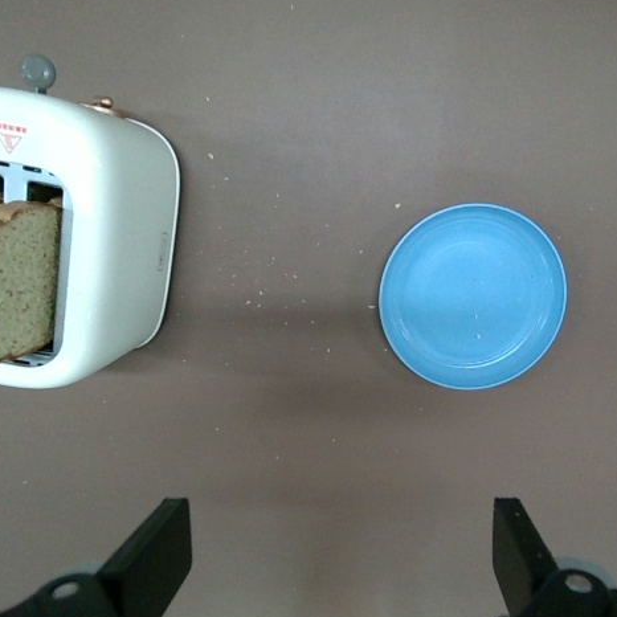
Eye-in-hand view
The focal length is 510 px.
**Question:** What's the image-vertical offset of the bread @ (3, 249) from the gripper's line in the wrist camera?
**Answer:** 8.9 cm up

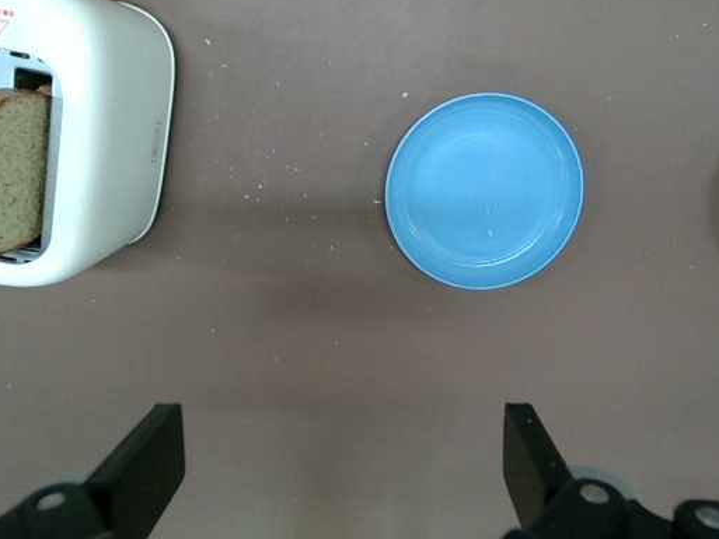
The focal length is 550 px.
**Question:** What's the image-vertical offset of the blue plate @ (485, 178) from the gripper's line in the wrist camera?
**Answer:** 5.9 cm up

